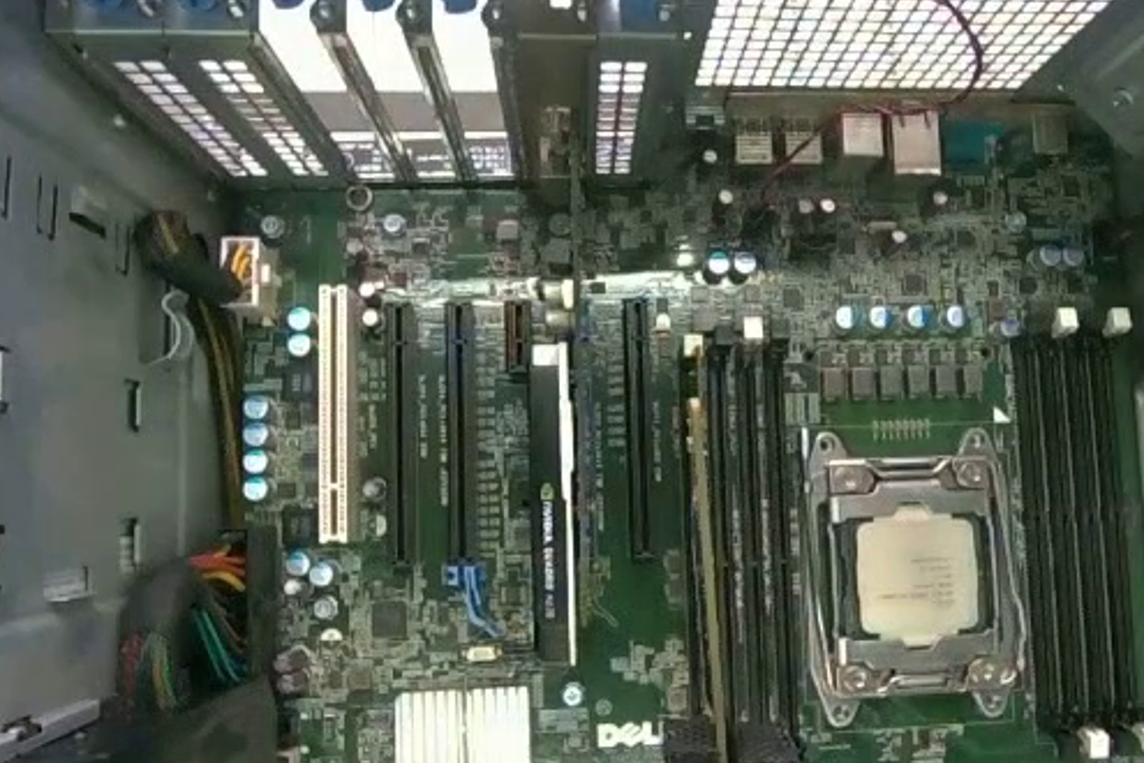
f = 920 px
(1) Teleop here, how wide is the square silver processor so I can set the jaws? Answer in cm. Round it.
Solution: Roughly 5 centimeters
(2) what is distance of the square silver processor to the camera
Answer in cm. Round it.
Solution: Roughly 32 centimeters
